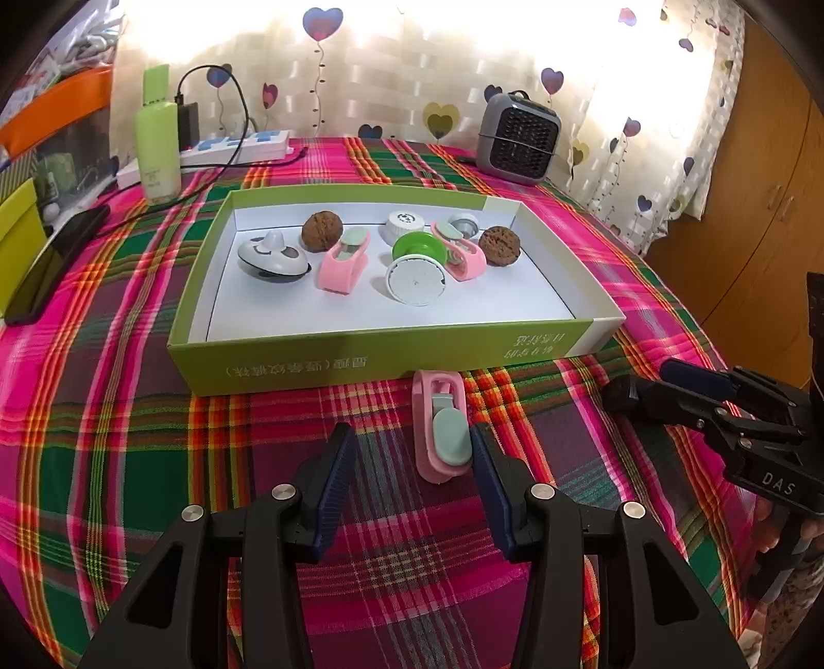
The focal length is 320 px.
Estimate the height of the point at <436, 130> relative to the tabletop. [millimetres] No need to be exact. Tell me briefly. Its height is 20mm.
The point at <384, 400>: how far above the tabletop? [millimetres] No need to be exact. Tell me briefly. It's 0mm up.
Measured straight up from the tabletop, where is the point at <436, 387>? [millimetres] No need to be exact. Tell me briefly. Its height is 19mm.
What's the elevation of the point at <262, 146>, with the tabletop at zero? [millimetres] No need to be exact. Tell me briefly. Its height is 20mm.
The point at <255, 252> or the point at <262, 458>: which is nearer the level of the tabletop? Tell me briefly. It's the point at <262, 458>.
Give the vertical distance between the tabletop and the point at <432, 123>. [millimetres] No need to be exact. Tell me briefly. It's 32mm up.
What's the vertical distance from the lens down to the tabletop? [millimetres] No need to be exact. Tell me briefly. The camera is at 123mm.
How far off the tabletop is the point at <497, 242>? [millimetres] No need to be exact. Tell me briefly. Its height is 21mm.
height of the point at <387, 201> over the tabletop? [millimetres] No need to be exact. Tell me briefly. Its height is 24mm.
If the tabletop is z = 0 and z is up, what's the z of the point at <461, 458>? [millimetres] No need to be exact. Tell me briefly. It's 21mm up.
